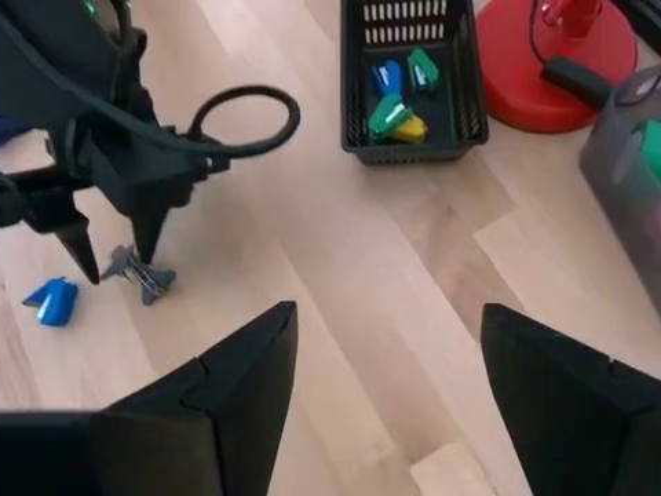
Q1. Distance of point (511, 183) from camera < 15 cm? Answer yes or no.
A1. No.

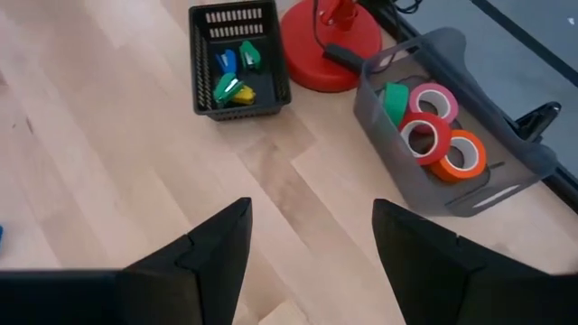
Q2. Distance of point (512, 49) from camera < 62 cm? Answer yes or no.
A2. No.

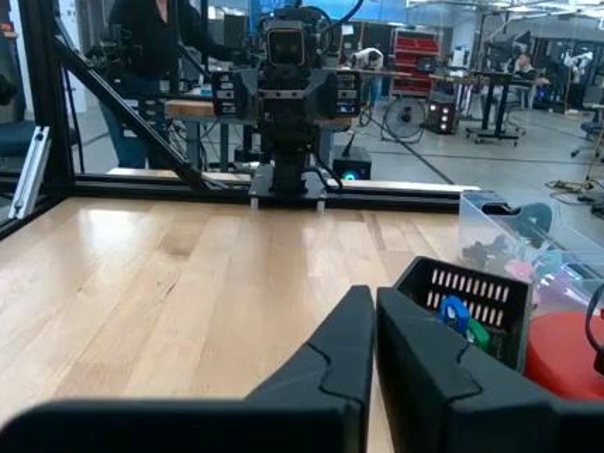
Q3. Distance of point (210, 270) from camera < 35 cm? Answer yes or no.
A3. No.

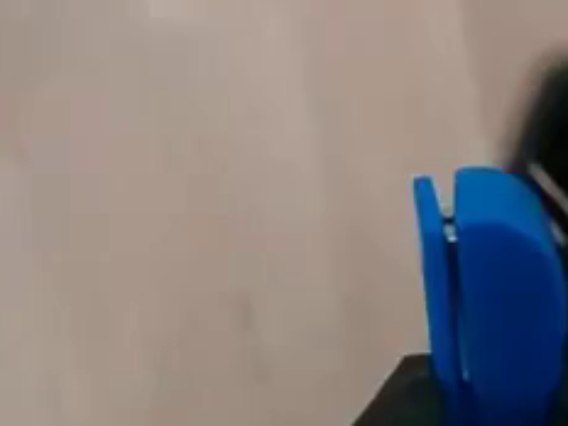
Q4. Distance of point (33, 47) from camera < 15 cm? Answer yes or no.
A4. No.

